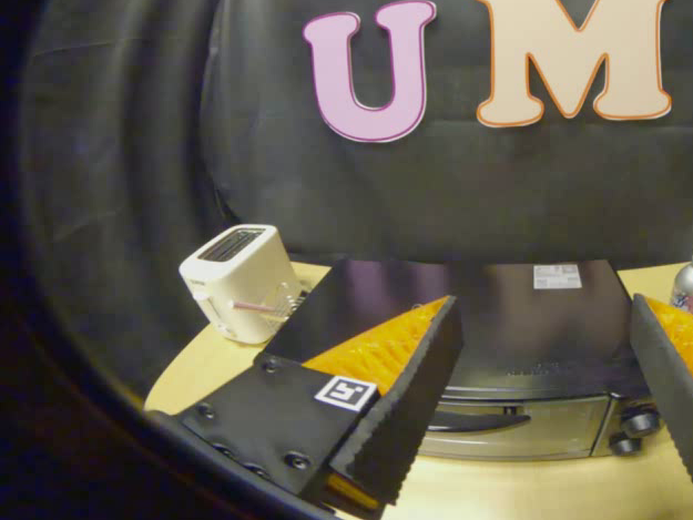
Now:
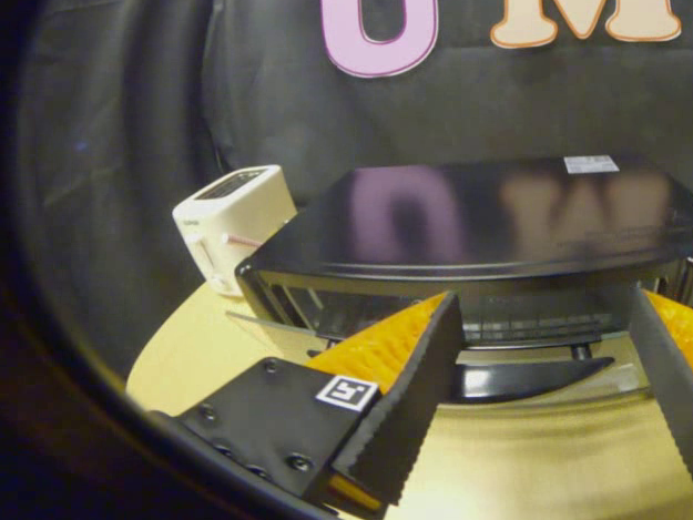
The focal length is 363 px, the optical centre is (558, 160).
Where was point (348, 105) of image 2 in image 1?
[342, 165]
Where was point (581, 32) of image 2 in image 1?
[568, 112]
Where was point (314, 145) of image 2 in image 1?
[310, 200]
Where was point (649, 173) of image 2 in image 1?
[608, 292]
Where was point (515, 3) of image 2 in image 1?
[501, 81]
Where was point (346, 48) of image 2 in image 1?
[338, 110]
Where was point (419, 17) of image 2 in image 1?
[408, 87]
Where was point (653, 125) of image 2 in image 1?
[637, 201]
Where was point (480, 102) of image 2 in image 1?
[467, 175]
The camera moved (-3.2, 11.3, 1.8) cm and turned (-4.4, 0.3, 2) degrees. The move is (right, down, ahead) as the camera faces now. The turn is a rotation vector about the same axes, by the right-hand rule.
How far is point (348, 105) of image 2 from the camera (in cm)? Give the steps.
In image 1: (342, 165)
Lens distortion: too large to triangulate
Depth ≈ 65.9 cm
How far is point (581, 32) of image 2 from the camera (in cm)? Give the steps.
In image 1: (568, 112)
Lens distortion: too large to triangulate
Depth ≈ 62.5 cm
